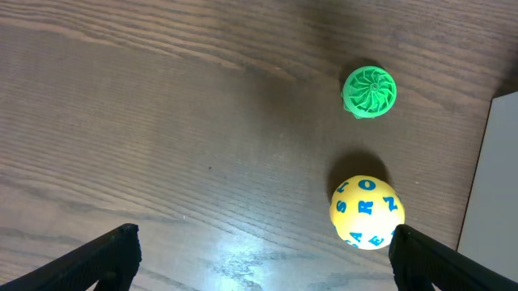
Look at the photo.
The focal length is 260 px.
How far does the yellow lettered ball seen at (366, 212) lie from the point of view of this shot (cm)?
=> 22 centimetres
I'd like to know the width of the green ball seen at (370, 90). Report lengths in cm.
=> 5 centimetres
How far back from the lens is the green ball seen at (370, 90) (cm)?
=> 26 centimetres
